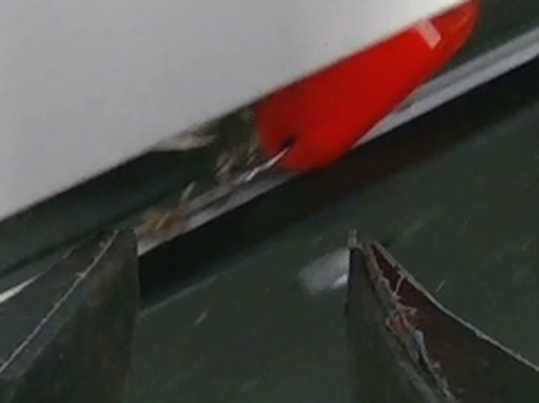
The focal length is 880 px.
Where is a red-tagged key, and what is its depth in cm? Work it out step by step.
Location: (312, 119)
Edge pixels: (263, 145), (452, 55)
Apparent size = sqrt((452 - 263)**2 + (145 - 55)**2) = 209 px
Physical size ~ 3.8 cm
Depth = focal length * physical size / apparent size = 880 * 3.8 / 209 = 16.0 cm
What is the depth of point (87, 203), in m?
0.154
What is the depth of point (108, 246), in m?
0.133
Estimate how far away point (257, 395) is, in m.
0.182
